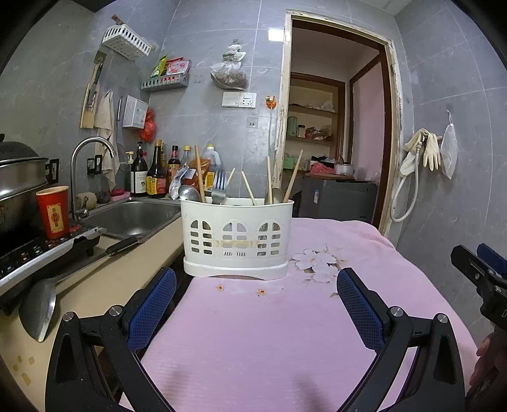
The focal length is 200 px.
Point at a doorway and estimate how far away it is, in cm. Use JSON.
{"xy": [342, 149], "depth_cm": 200.9}
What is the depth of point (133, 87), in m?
0.699
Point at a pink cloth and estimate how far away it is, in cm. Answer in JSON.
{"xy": [245, 345], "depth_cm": 18.0}
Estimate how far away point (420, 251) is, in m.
0.765
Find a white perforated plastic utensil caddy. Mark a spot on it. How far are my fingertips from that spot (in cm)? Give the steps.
Where the fingertips would meet: at (254, 264), depth ≈ 13.1 cm
White perforated plastic utensil caddy: at (234, 236), depth ≈ 29.2 cm
Ahead = object depth - fingertip depth = 29.2 - 13.1 = 16.1 cm
Right of the fingertips ≈ -2.9 cm
Down from the fingertips ≈ 0.0 cm
Total distance = sqrt(ahead^2 + right^2 + down^2) = sqrt(16.1^2 + (-2.9)^2 + 0.0^2) = 16.4 cm
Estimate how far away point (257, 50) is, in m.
0.783
